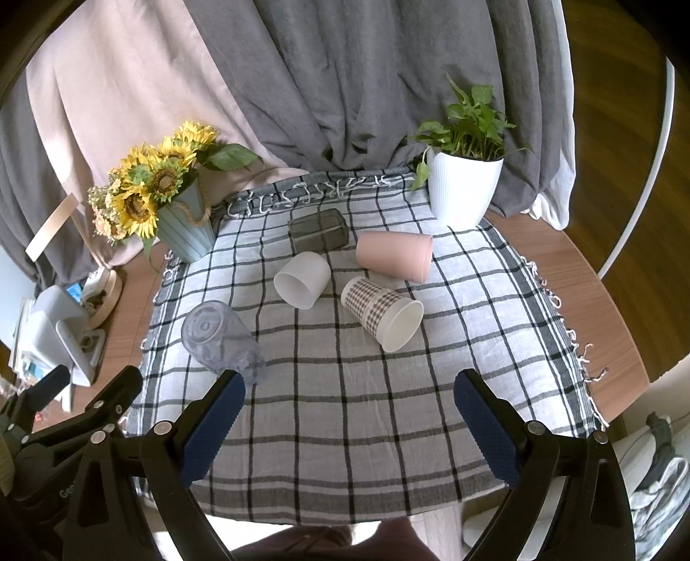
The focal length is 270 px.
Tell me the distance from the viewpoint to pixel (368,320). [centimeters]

31.2cm

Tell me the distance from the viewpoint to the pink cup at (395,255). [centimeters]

36.5cm

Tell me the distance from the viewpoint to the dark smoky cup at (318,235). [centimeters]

42.4cm

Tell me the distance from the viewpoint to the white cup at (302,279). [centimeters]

34.4cm

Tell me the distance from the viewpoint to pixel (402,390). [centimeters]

30.1cm

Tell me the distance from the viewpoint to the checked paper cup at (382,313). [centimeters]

30.0cm

